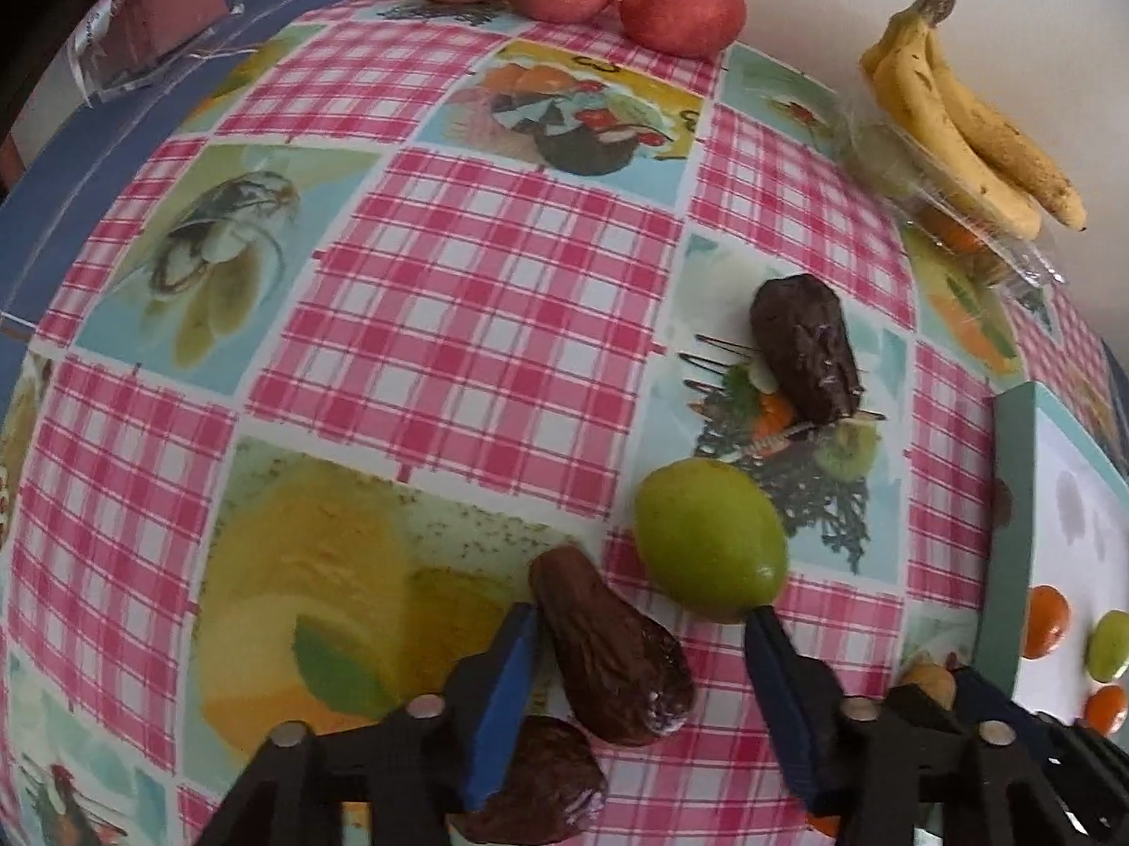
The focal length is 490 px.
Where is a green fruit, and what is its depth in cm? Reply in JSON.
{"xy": [709, 534], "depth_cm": 11.5}
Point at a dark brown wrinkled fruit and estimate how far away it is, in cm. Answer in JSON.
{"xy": [626, 673], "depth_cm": 10.6}
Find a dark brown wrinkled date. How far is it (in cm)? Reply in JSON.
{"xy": [796, 313], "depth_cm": 14.4}
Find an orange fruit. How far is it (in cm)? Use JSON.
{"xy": [1046, 605], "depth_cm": 15.9}
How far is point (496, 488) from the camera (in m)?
0.132
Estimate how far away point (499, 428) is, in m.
0.136
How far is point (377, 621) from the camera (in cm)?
11.4
